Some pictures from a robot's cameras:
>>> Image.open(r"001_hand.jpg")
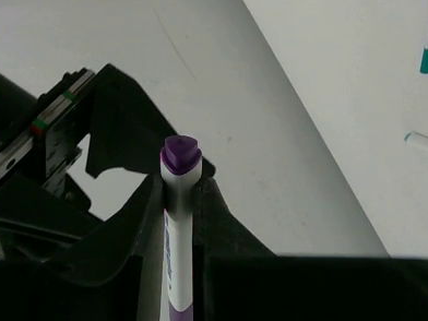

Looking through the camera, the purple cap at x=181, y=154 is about 5.1 in away.
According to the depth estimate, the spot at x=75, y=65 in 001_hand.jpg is 32.0 in from the camera.
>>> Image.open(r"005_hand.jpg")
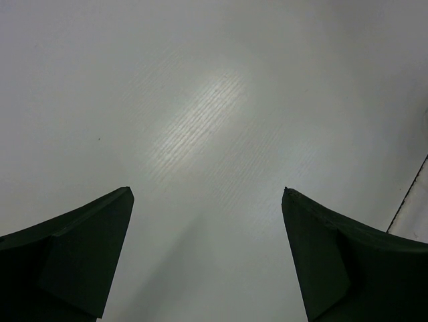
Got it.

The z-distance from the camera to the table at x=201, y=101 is 13.4 in.
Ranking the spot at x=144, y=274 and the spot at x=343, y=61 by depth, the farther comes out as the spot at x=343, y=61.
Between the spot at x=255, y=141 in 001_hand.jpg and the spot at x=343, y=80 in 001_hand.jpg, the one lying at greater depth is the spot at x=255, y=141 in 001_hand.jpg.
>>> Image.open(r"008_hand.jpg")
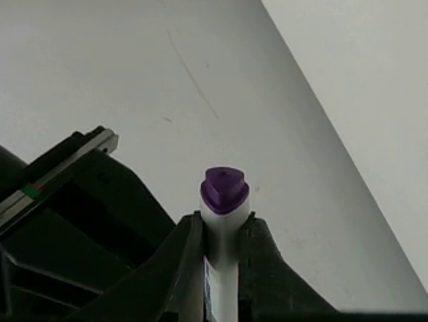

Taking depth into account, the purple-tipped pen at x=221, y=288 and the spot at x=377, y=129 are 19.6 in apart.
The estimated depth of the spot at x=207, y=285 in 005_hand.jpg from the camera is 12.5 in.
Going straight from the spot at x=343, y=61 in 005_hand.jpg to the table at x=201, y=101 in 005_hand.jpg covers 9.4 in.
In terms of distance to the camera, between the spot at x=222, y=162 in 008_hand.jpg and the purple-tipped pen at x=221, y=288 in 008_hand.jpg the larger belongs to the spot at x=222, y=162 in 008_hand.jpg.
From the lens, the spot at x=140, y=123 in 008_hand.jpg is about 32.7 in away.
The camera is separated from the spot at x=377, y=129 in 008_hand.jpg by 24.0 in.
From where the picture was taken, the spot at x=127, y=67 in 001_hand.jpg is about 32.1 in away.
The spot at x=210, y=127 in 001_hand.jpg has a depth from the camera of 31.9 in.
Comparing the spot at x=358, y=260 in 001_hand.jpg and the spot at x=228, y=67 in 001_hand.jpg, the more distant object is the spot at x=228, y=67 in 001_hand.jpg.
